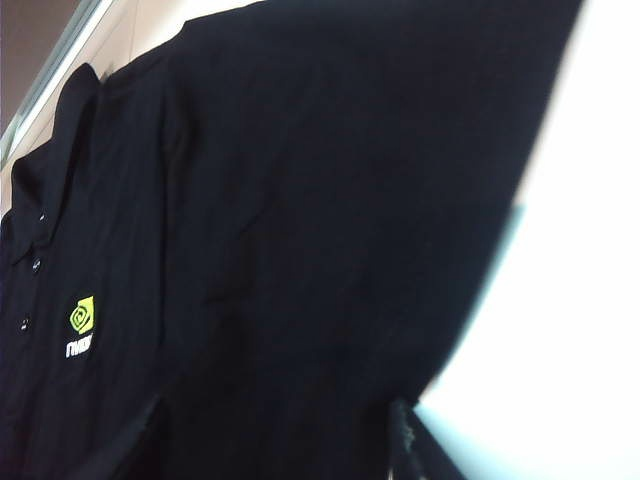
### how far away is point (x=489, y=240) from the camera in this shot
10.6 centimeters

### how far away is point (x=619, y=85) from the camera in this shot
9.3 centimeters

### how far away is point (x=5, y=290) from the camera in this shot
42.9 centimeters

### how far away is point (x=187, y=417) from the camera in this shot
16.8 centimeters

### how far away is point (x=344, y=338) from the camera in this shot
12.9 centimeters

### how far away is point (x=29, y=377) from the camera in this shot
32.3 centimeters

